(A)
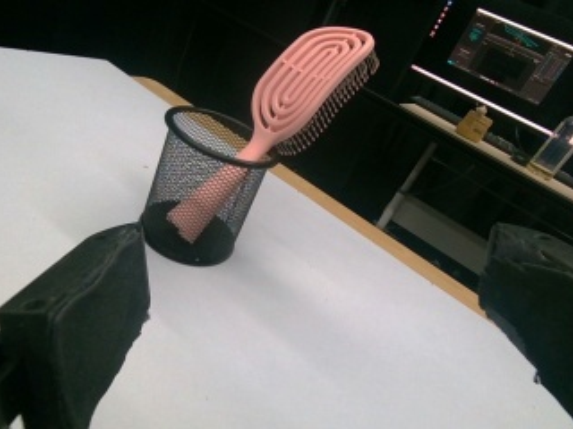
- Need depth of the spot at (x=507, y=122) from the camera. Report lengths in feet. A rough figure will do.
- 5 ft
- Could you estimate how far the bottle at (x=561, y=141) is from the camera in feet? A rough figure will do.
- 4 ft
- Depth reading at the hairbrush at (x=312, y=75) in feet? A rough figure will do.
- 1 ft
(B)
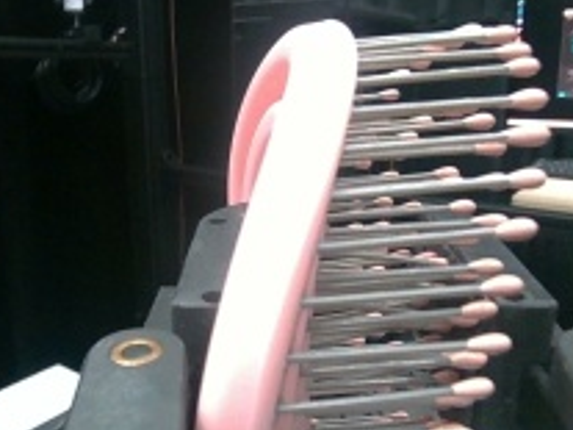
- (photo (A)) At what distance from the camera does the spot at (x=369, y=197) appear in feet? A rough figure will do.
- 6 ft
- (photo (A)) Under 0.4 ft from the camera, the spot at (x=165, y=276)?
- No
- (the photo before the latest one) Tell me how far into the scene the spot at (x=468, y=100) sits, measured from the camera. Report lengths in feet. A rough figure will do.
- 5 ft
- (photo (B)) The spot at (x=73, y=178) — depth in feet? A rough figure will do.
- 5 ft
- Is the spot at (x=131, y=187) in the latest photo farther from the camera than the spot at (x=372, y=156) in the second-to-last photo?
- No
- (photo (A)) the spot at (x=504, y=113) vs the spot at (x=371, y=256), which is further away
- The spot at (x=504, y=113)
